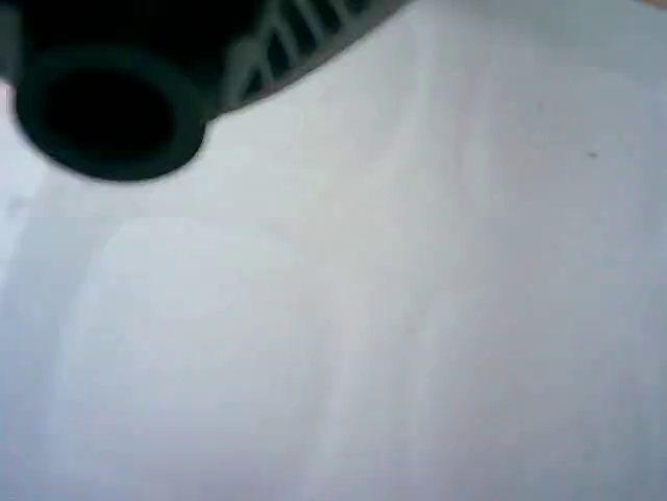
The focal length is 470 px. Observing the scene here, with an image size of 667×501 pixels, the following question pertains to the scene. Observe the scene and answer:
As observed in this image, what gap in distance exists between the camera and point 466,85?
0.204 metres

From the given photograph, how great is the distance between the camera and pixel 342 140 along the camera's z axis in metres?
0.213

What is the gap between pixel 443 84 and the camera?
0.204 metres

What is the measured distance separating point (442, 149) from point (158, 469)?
220 mm

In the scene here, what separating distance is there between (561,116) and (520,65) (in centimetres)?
2.9

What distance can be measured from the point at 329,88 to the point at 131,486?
23.2cm

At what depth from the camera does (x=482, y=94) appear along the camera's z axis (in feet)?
0.673

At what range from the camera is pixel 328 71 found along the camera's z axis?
203 mm

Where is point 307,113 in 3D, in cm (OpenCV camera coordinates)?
(-0.9, -5.7, 20.9)

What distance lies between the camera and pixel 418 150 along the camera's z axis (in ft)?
0.700

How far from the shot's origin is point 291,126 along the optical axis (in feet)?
0.694

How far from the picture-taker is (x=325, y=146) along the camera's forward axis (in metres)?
0.214

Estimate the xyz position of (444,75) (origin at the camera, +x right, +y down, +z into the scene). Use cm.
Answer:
(5.0, -7.2, 20.3)

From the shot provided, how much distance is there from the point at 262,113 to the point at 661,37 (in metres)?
0.169
